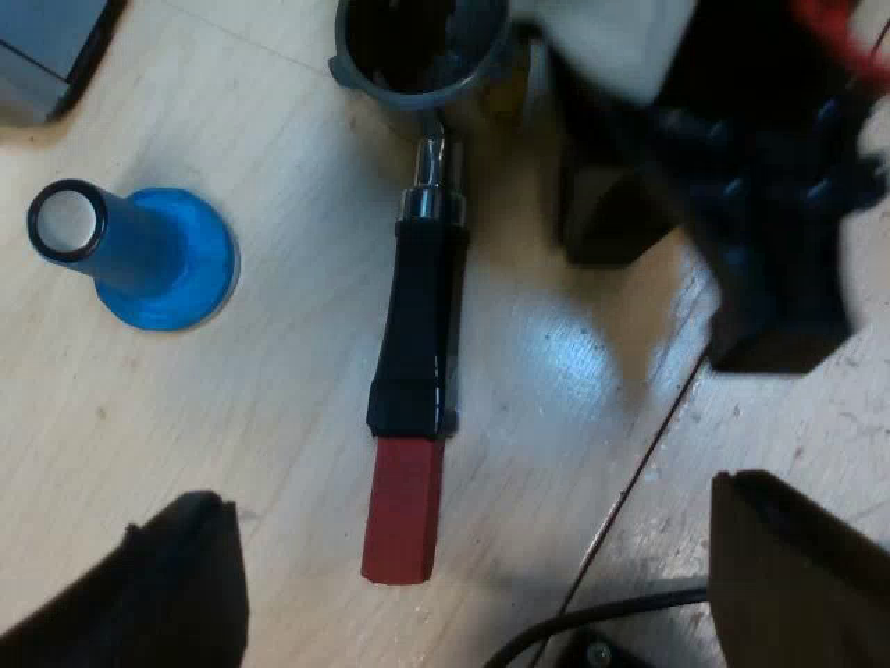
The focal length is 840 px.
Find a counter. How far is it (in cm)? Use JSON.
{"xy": [277, 418], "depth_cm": 29.9}
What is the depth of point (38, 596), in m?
0.304
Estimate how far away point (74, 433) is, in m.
0.307
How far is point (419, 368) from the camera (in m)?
0.272
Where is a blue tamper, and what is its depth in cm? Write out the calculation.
Position in the image: (153, 259)
Edges: (125, 323), (138, 191)
Span in the image = √((138 − 125)² + (323 − 191)²) = 133 px
True span ≈ 4.6 cm
Distance = focal length × true span ÷ span in the image = 840 × 4.6 ÷ 133 = 29.1 cm
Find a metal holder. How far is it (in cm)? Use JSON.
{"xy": [417, 277], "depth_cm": 27.5}
